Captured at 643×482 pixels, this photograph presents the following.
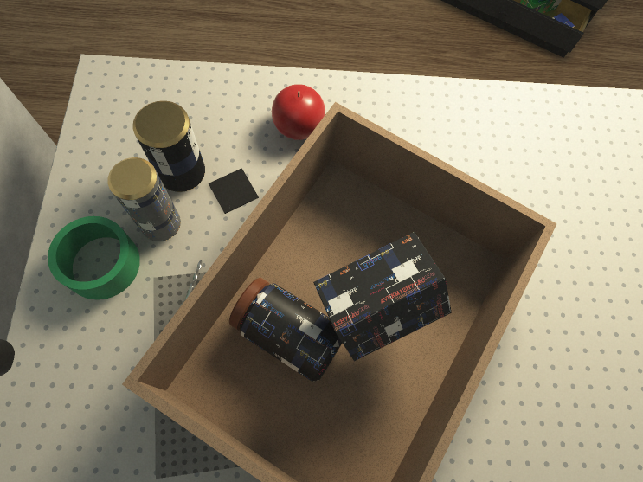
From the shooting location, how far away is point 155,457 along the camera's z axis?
1.873 feet

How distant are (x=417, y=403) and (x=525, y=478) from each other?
0.149 meters

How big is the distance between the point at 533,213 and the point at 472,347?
17.1 centimetres

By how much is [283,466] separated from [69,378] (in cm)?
27.7

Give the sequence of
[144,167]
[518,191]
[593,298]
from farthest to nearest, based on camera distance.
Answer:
[518,191], [593,298], [144,167]

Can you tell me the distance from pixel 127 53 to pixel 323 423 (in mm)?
1813

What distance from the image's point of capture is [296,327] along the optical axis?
0.556m

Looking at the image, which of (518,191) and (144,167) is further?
(518,191)

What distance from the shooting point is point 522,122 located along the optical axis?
766mm

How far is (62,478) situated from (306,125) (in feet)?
1.703

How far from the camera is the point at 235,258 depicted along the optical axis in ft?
1.840

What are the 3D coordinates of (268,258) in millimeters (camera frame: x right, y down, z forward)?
(-70, 23, 662)

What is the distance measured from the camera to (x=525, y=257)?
1.884 ft

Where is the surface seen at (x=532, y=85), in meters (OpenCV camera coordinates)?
(0.336, -0.248, 0.793)

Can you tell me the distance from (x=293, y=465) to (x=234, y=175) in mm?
388

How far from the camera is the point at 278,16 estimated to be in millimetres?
2045

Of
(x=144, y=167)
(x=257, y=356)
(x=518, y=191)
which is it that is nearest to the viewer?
(x=144, y=167)

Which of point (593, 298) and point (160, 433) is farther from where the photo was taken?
point (593, 298)

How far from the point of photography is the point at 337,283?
512 millimetres

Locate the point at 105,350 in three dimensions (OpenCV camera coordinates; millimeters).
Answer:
(-266, 135, 611)

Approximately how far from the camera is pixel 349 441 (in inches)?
23.01

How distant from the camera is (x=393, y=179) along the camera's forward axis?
67.0cm
